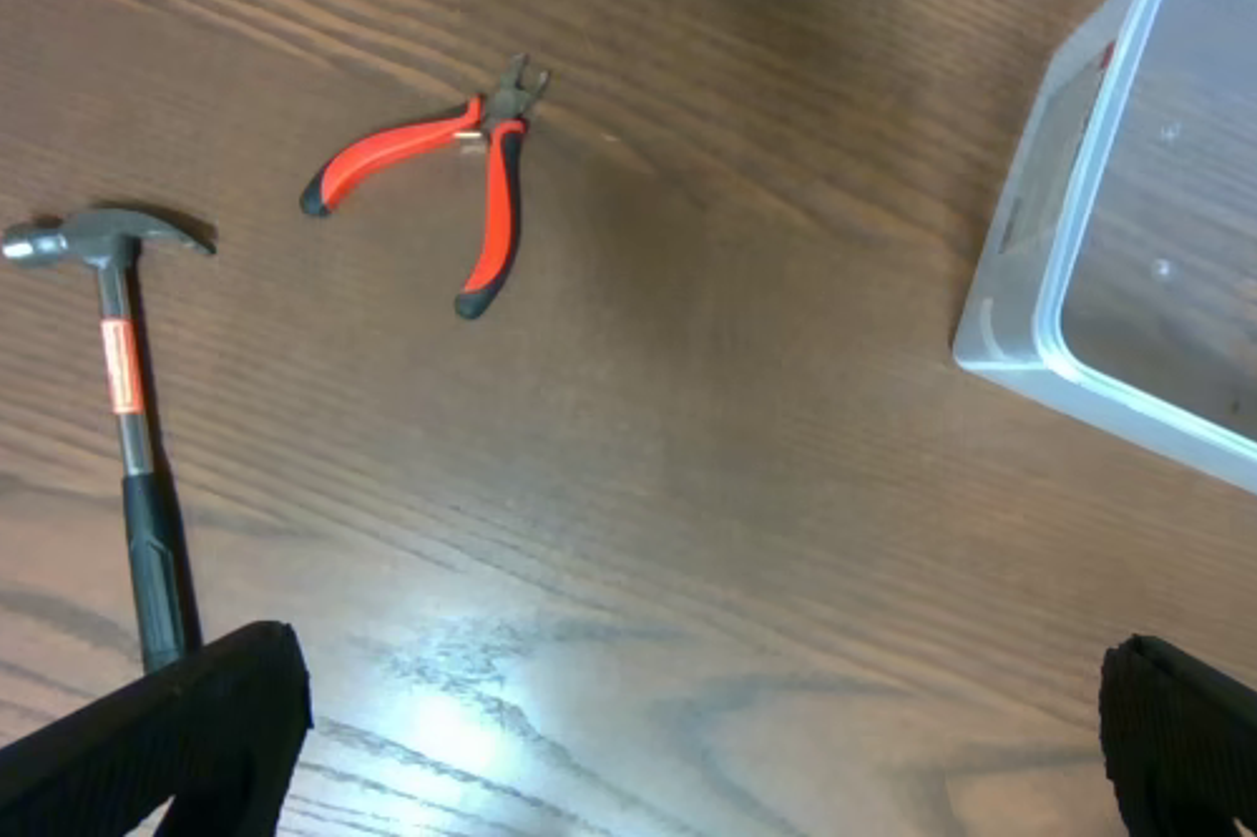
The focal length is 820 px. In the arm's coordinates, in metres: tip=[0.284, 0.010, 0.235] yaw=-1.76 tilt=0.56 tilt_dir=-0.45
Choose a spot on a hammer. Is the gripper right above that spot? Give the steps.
Hammer: at (101, 235)
Where the gripper would land: (606, 516)
Error right in the image ≈ -0.193 m
Error up in the image ≈ 0.107 m
Image right, in the arm's axes = (cos(yaw), sin(yaw)) = (cos(-1.76), sin(-1.76)) = (-0.188, -0.982)
Image up, in the arm's axes = (-sin(yaw), cos(yaw)) = (0.982, -0.188)
Move = error right * image right + error up * image up = -0.193 * (-0.188, -0.982) + 0.107 * (0.982, -0.188) = (0.141, 0.169) m
New position = tip + move = (0.284, 0.010) + (0.141, 0.169) = (0.425, 0.179) m
Distance to move = sqrt(0.141^2 + 0.169^2) = 0.220 m
Lined up (within 0.02 m)? 0.220 >= 0.02, so no
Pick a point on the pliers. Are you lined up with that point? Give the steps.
Pliers: at (491, 119)
Where the gripper would land: (606, 516)
Error right in the image ≈ -0.051 m
Error up in the image ≈ 0.163 m
Image right, in the arm's axes = (cos(yaw), sin(yaw)) = (cos(-1.76), sin(-1.76)) = (-0.188, -0.982)
Image up, in the arm's axes = (-sin(yaw), cos(yaw)) = (0.982, -0.188)
Move = error right * image right + error up * image up = -0.051 * (-0.188, -0.982) + 0.163 * (0.982, -0.188) = (0.170, 0.019) m
New position = tip + move = (0.284, 0.010) + (0.170, 0.019) = (0.454, 0.029) m
Distance to move = sqrt(0.170^2 + 0.019^2) = 0.171 m
Lined up (within 0.02 m)? 0.171 >= 0.02, so no
